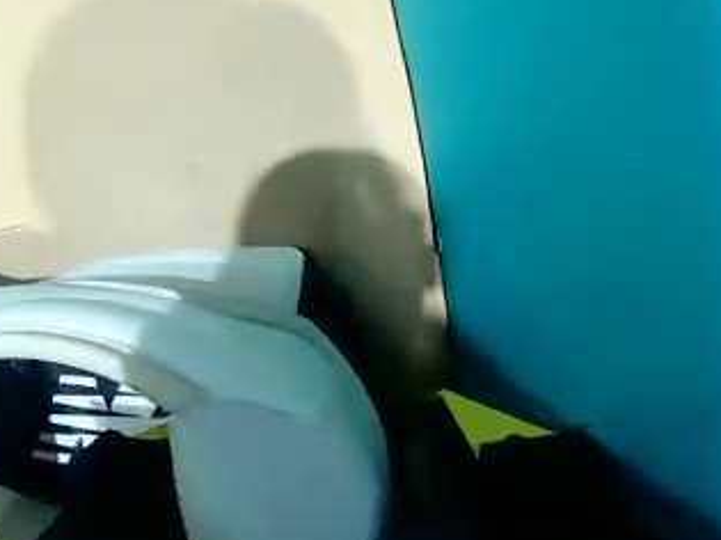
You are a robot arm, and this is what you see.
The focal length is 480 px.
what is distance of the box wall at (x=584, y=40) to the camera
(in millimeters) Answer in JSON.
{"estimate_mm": 68}

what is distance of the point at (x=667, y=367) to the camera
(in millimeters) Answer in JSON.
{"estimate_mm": 65}

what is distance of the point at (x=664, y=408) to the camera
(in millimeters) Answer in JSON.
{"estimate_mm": 66}

